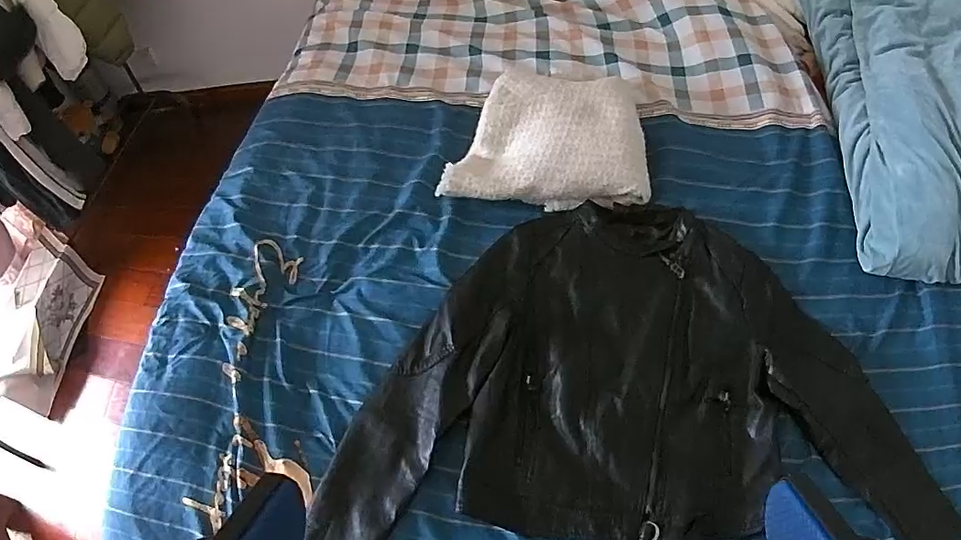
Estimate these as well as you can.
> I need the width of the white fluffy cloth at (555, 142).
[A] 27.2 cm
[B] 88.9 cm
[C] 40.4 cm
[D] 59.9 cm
A
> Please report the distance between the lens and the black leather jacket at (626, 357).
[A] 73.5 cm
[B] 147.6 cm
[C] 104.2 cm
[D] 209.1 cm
A
